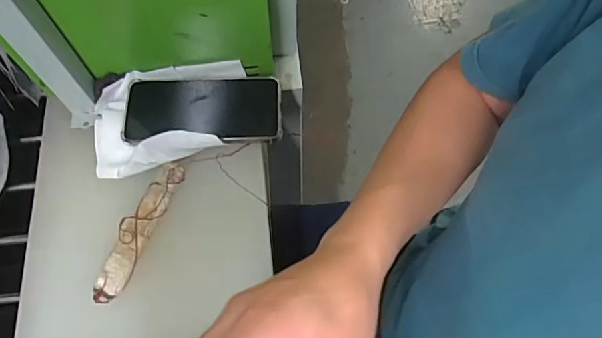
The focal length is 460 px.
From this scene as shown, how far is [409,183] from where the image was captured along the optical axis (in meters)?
0.35

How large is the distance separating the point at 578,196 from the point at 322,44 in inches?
50.21

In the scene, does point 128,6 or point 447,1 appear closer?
point 128,6

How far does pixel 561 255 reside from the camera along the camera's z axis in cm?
25.2

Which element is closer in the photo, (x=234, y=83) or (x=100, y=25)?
(x=100, y=25)

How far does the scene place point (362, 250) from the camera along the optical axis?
1.005 ft

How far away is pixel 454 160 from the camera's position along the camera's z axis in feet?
1.25

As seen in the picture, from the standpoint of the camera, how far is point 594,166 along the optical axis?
235 millimetres

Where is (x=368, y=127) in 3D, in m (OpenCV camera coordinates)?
(0.200, -0.124, 1.376)

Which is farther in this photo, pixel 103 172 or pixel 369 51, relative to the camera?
pixel 369 51

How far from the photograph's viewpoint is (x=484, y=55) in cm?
34.9

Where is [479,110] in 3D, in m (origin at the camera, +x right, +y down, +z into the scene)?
(0.146, -0.048, 0.382)

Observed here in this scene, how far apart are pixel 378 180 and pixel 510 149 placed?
0.320ft

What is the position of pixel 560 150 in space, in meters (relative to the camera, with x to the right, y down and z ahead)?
(0.142, -0.010, 0.258)

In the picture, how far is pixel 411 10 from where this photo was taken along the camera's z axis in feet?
4.91

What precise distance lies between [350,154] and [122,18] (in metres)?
0.97

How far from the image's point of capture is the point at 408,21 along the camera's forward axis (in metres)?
1.54

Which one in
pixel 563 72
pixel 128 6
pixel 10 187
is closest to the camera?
pixel 563 72

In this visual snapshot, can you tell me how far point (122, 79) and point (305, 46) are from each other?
1010 millimetres

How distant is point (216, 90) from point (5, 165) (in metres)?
0.25

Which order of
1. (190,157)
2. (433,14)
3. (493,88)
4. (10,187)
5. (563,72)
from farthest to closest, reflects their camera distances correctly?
(433,14) → (10,187) → (190,157) → (493,88) → (563,72)

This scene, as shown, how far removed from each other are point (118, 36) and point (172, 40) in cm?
5.1

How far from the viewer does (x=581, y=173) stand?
0.793ft
